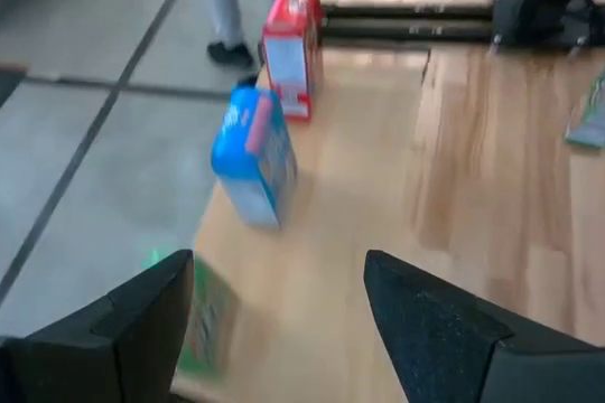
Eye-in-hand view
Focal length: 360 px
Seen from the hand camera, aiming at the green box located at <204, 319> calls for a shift down.
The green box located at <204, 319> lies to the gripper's left.
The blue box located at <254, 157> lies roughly seven inches from the fingertips.
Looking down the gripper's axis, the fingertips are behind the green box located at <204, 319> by five inches.
